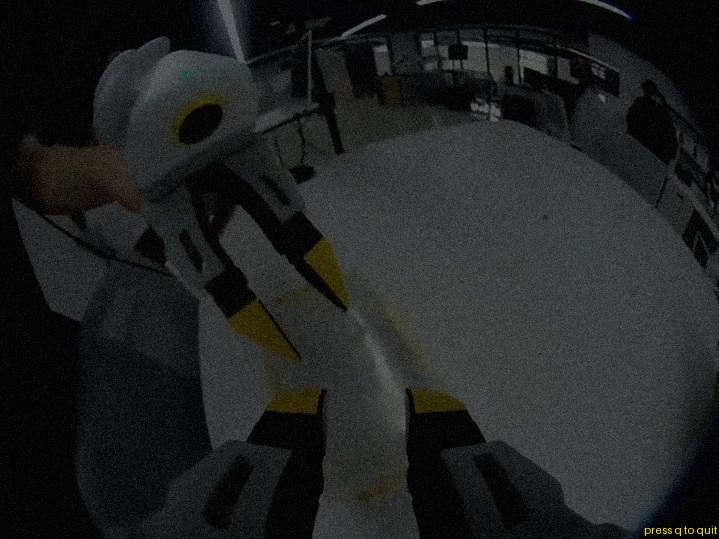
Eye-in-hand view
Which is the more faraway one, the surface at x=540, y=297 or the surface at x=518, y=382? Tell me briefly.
My answer is the surface at x=540, y=297.
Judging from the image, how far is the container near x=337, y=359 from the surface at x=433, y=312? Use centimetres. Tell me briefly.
About 12 cm.
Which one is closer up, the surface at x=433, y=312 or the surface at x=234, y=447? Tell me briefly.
The surface at x=234, y=447, by the look of it.
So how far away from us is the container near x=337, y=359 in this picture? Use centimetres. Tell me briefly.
The container near x=337, y=359 sits about 24 cm away.
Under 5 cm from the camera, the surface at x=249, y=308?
no
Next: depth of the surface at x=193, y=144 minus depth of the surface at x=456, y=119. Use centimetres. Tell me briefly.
Around -298 cm, I think.
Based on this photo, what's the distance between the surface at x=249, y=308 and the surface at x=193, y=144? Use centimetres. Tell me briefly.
~9 cm
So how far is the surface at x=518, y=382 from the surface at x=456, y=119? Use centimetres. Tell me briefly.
They're about 416 cm apart.
